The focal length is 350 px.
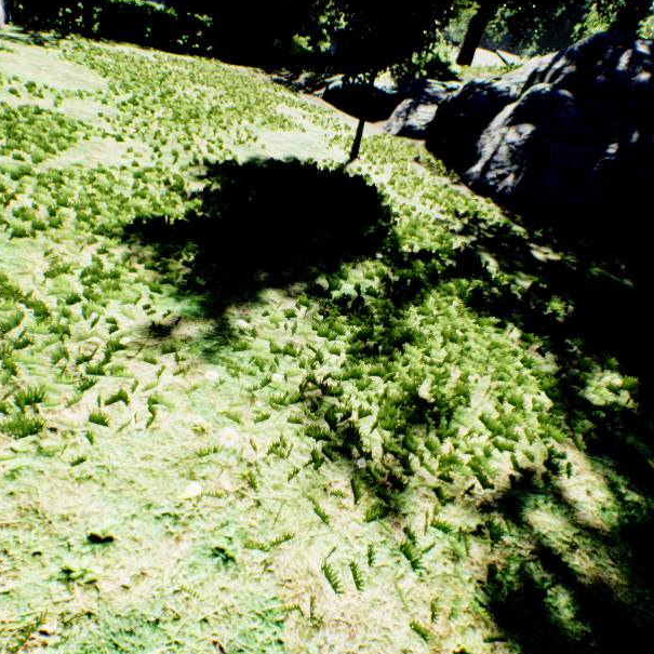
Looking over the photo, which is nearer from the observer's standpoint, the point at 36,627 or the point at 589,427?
the point at 36,627

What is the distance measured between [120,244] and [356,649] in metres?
3.00

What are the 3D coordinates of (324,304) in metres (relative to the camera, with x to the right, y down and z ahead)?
(-0.02, -0.19, 2.84)

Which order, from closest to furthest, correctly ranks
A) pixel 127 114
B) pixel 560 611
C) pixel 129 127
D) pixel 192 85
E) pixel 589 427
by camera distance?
pixel 560 611, pixel 589 427, pixel 129 127, pixel 127 114, pixel 192 85

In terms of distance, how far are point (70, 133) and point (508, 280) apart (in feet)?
19.2

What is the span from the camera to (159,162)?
14.5 feet

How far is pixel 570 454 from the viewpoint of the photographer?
2155 mm

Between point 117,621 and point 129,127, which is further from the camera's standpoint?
point 129,127

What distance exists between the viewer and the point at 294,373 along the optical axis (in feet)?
7.03

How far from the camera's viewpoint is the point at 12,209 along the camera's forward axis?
103 inches

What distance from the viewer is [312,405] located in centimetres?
198

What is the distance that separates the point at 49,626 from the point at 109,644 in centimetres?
19

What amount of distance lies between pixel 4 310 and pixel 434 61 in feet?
40.8

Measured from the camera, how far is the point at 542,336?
3.15m

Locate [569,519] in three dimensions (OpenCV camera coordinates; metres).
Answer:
(1.26, 1.00, 1.82)

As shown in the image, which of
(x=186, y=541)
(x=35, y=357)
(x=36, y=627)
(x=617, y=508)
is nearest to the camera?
(x=36, y=627)

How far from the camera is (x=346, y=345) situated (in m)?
2.43

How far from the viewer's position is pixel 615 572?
5.44ft

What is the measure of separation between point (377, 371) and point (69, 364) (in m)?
1.75

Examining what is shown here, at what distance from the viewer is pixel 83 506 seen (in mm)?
1352

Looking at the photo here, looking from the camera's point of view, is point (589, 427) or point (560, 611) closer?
point (560, 611)

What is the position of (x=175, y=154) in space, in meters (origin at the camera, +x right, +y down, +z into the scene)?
(-2.11, -2.41, 4.79)

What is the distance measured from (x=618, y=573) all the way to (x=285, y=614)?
1.59 meters
